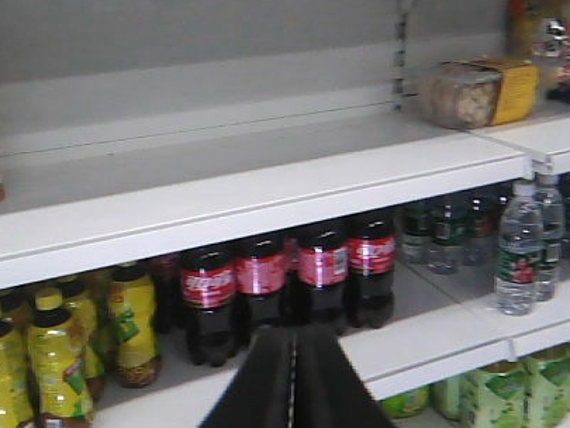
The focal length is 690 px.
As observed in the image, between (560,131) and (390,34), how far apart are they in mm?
336

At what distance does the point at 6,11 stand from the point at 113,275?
15.49 inches

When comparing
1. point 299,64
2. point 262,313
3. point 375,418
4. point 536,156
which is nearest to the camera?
point 375,418

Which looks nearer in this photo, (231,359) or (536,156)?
(536,156)

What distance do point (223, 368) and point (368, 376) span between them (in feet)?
0.706

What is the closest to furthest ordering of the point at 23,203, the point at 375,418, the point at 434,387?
1. the point at 375,418
2. the point at 23,203
3. the point at 434,387

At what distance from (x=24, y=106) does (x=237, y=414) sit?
40.07 inches

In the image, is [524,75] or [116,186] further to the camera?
[524,75]

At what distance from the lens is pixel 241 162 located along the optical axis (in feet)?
3.299

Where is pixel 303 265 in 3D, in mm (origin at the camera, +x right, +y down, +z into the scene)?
(27, 78, 1049)

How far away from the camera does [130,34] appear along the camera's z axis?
104.2cm

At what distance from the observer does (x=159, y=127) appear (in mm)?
1101

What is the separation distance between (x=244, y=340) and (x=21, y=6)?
0.576 meters

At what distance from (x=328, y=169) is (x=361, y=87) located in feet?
1.037

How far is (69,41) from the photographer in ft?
3.323

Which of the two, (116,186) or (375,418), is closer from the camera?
(375,418)

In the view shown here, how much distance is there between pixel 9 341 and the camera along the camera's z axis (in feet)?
2.727

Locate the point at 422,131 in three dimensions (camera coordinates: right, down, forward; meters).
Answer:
(0.221, -0.133, 1.114)

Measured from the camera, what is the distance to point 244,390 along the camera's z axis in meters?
0.093

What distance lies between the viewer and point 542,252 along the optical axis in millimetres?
1131

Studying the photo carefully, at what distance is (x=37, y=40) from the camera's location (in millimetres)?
995

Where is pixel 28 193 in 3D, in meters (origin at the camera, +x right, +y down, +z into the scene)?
(-0.333, -0.027, 0.912)

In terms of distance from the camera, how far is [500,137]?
1065 millimetres
